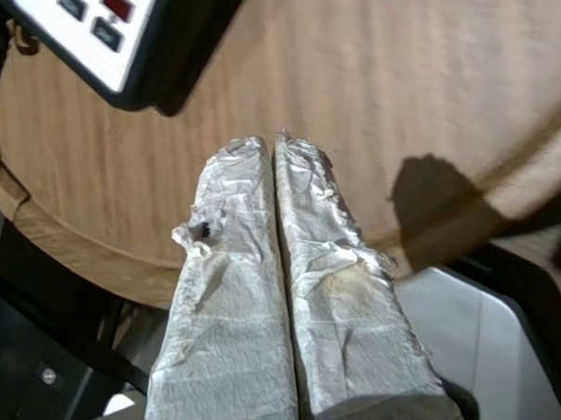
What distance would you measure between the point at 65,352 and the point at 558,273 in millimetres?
585

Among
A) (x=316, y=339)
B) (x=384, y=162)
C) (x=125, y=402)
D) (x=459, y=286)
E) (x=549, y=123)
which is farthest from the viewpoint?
(x=459, y=286)

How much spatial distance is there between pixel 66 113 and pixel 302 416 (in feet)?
0.81

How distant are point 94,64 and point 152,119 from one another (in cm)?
3.9

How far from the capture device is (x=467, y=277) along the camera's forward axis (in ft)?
1.78

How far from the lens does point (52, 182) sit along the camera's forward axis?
11.58 inches

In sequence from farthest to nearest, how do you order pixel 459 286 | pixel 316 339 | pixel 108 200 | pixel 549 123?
pixel 459 286 > pixel 108 200 > pixel 549 123 > pixel 316 339

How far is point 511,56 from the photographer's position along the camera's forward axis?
0.625 feet

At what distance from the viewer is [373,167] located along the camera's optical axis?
215mm

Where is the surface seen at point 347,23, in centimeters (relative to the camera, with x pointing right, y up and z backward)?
(2.3, 6.6, -21.2)

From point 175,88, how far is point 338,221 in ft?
0.55

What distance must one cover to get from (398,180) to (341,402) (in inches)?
5.74

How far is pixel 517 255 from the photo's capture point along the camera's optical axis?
2.538 ft

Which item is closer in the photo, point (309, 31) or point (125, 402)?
point (309, 31)

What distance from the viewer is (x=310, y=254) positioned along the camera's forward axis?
0.09 meters

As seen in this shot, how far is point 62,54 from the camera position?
0.23m

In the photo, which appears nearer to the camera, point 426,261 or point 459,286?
point 426,261

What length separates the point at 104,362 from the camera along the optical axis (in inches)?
18.17

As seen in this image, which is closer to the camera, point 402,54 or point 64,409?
point 402,54

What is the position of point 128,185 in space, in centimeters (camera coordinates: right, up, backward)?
(-7.1, 1.1, -27.0)

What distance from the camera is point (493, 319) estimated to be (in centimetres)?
52.8

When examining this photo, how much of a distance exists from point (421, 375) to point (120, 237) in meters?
0.22

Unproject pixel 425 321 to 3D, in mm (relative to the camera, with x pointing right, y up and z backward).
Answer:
(129, -101, -556)
